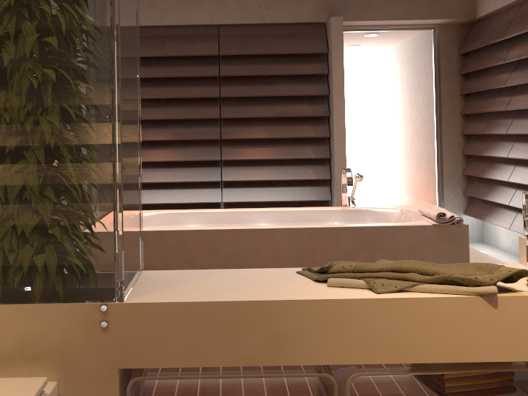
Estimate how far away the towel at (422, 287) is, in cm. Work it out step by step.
Edges: (326, 282), (497, 291)
Actual size: about 43.1 cm
Size in pixels = sqrt((497 - 326)^2 + (291 - 282)^2) = 171 px
Focal length: about 640 px
Distance from the camera = focal length * actual size / size in pixels = 640 * 43.1 / 171 = 161.3 cm
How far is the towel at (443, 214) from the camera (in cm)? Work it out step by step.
Edges: (418, 208), (462, 223)
Actual size: about 25.2 cm
Size in pixels = sqrt((462 - 418)^2 + (223 - 208)^2) = 46 px
Distance from the camera = focal length * actual size / size in pixels = 640 * 25.2 / 46 = 350.6 cm
